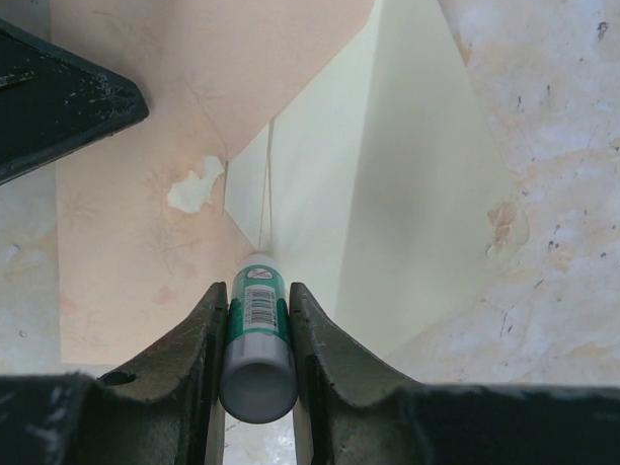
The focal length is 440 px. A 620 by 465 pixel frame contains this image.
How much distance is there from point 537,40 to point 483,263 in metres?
0.088

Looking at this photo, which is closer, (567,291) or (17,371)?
(17,371)

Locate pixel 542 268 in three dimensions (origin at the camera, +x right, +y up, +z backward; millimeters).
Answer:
(99, -16, -195)

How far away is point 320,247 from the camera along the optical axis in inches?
7.02

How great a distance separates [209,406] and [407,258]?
11.6 centimetres

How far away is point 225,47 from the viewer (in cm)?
15.1

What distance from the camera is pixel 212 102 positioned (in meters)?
0.155

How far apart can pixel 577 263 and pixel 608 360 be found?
0.181 feet

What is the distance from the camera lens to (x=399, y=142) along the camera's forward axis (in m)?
0.170

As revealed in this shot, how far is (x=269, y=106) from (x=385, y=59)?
0.045 m

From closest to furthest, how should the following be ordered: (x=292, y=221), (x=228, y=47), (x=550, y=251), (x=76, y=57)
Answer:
(x=76, y=57) → (x=228, y=47) → (x=292, y=221) → (x=550, y=251)

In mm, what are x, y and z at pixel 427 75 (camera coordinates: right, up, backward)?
(43, 58, -164)

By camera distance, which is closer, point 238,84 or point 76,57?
point 76,57

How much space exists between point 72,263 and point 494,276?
6.88 inches

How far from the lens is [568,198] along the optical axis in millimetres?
187

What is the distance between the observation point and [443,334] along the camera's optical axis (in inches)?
7.84

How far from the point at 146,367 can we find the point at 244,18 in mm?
122

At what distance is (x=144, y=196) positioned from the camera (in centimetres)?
16.2

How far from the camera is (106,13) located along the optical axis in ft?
0.466

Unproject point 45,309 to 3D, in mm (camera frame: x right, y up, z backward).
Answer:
(-109, -32, -171)

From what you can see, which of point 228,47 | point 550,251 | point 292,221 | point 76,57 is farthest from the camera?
point 550,251

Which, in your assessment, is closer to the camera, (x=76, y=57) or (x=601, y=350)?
(x=76, y=57)

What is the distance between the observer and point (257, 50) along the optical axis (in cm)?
15.3
